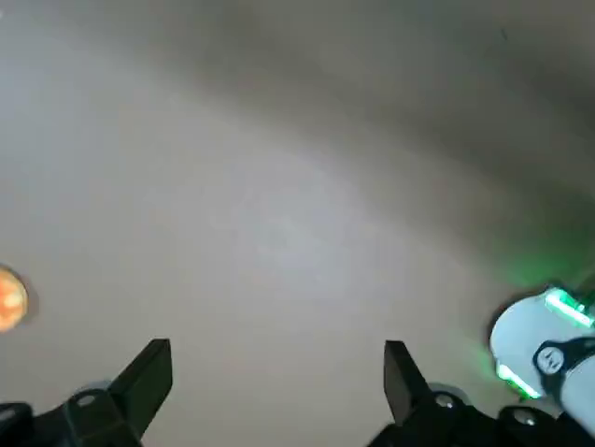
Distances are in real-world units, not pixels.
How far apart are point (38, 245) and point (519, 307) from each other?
0.778 metres

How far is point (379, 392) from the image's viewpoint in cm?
65.3

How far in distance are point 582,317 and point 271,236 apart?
54.3cm

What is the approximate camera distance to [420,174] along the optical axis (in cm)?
55.5

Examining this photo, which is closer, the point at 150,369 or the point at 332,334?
the point at 150,369

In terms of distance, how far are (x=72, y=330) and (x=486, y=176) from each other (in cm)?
69.2

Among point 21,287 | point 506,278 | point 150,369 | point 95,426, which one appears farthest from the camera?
point 506,278

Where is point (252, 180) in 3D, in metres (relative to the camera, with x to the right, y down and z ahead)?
(-0.065, -0.063, 0.531)

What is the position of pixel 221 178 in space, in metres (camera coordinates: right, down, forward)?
(-0.109, -0.065, 0.525)

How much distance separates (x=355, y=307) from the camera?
0.603m

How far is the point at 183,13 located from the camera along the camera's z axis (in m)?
0.467

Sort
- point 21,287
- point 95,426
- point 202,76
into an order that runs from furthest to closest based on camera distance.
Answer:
point 21,287 > point 202,76 > point 95,426

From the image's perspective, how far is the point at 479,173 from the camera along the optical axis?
0.565 m

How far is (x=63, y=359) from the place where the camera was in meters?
0.572

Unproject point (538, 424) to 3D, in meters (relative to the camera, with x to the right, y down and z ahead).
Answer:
(0.058, 0.048, 0.085)

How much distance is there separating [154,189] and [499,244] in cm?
55.5

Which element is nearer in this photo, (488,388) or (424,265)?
(424,265)

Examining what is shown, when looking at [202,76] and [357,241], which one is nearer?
[202,76]

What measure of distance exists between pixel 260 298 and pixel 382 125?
325mm

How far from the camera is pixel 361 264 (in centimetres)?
58.4

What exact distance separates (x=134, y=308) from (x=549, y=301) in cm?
69.3

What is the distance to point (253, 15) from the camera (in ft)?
1.561

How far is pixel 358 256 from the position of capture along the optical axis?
0.580 m
